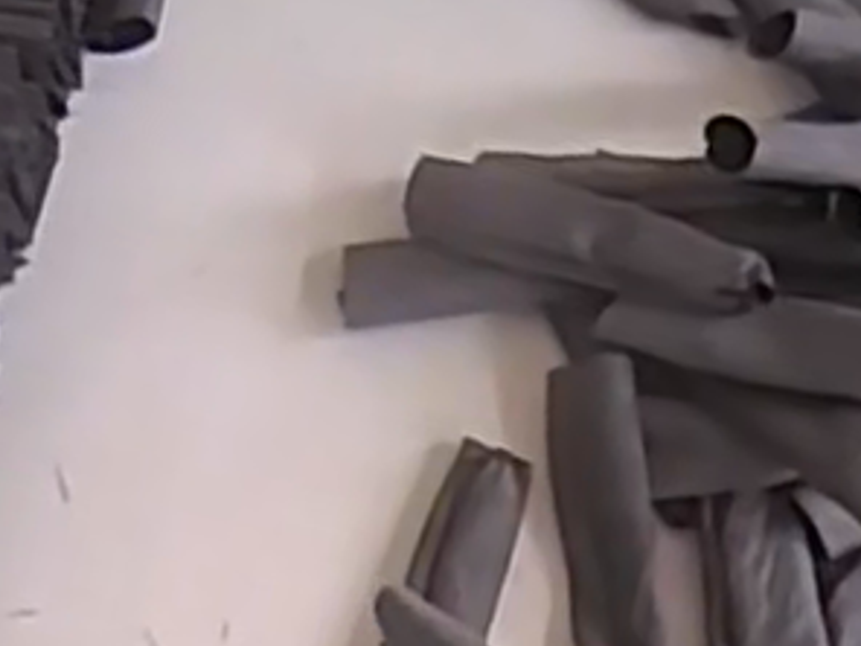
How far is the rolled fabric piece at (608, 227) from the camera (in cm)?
70.4
